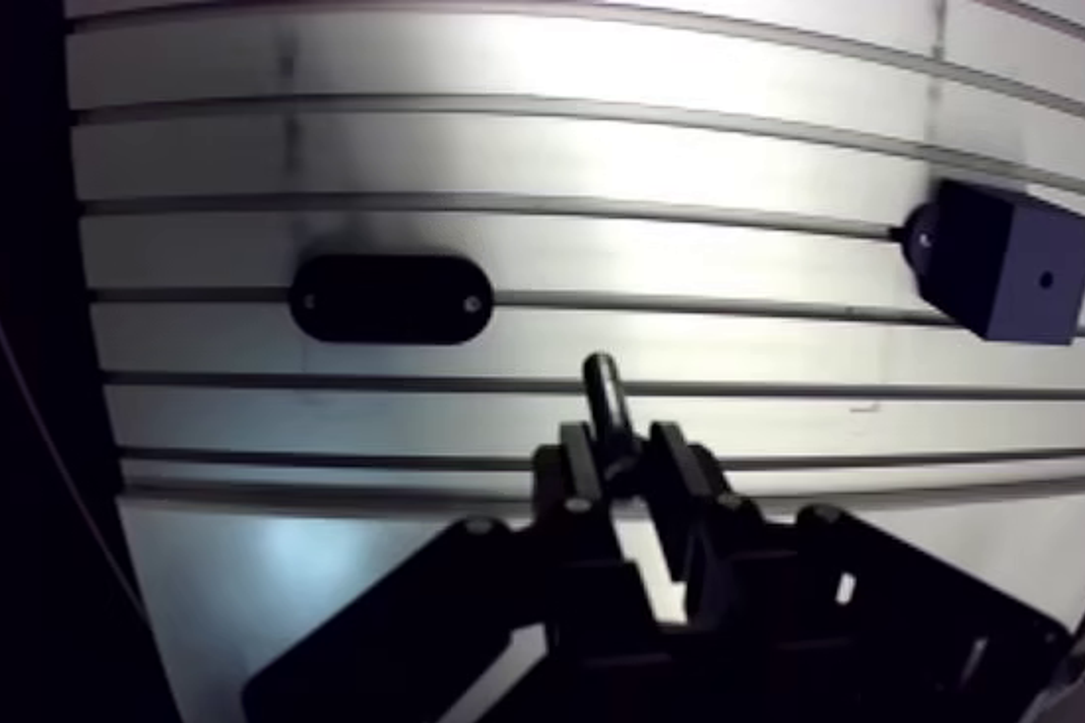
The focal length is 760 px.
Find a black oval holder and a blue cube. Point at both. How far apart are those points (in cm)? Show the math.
Black oval holder: pixel (390, 298), depth: about 37.0 cm
Blue cube: pixel (1009, 262), depth: about 31.5 cm
Gap in the image plane: about 31.4 cm
Depth gap = 37.0 - 31.5 = 5.5 cm
Distance = sqrt(gap in the image plane^2 + depth gap^2) = sqrt(31.4^2 + 5.5^2) = 31.9 cm
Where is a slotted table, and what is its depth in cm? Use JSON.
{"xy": [640, 140], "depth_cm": 35.7}
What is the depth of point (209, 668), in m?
0.48
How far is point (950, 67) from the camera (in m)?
0.34
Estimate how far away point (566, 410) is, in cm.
42.0
